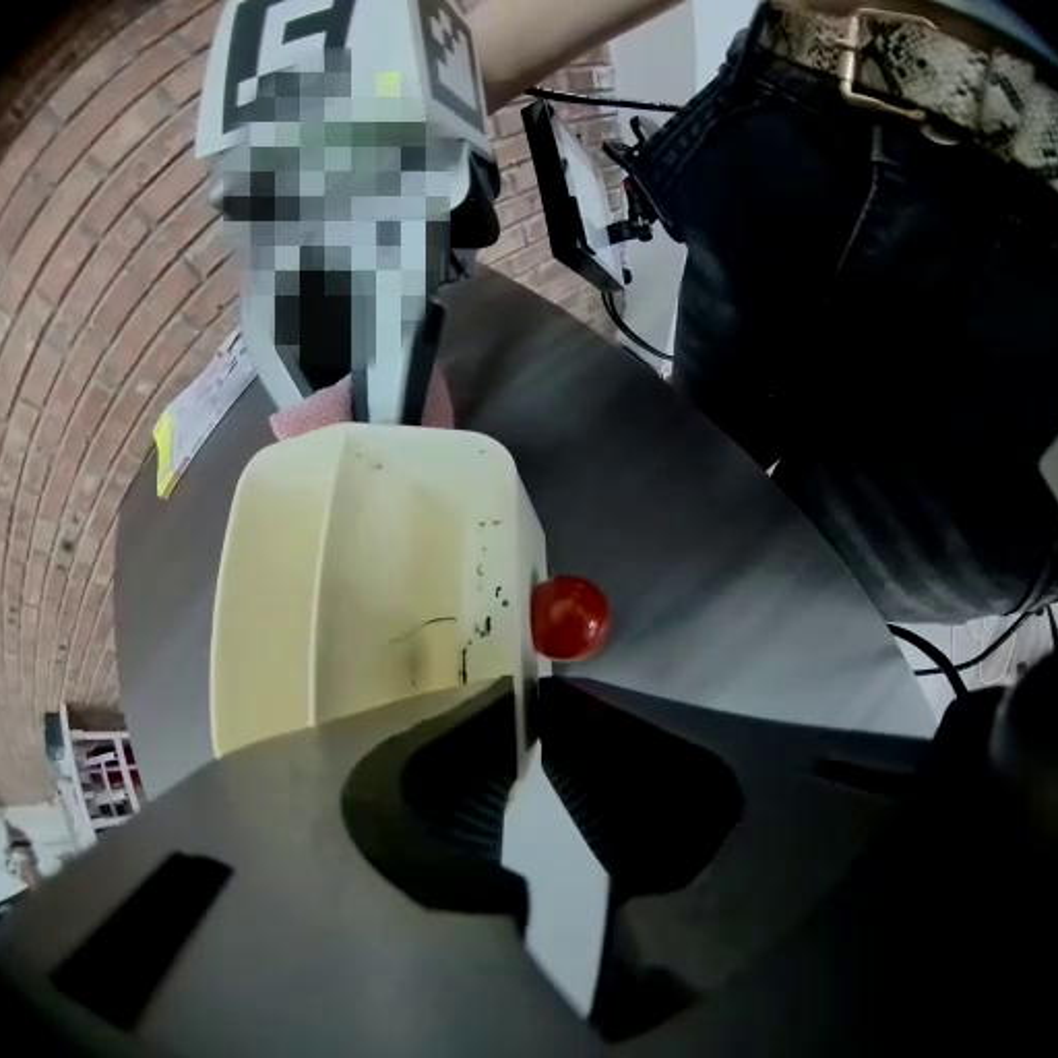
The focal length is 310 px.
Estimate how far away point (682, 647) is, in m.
0.146
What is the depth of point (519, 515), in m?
0.110
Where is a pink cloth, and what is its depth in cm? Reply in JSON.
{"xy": [329, 406], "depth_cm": 10.1}
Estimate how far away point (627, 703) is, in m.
0.071
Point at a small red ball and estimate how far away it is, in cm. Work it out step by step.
Pixel: (569, 608)
Opposite edges: (570, 577), (570, 660)
Span in the image = 660 - 577 = 83 px
Actual span ≈ 3.1 cm
Distance from the camera = focal length * actual span / span in the image = 310 * 3.1 / 83 = 11.6 cm
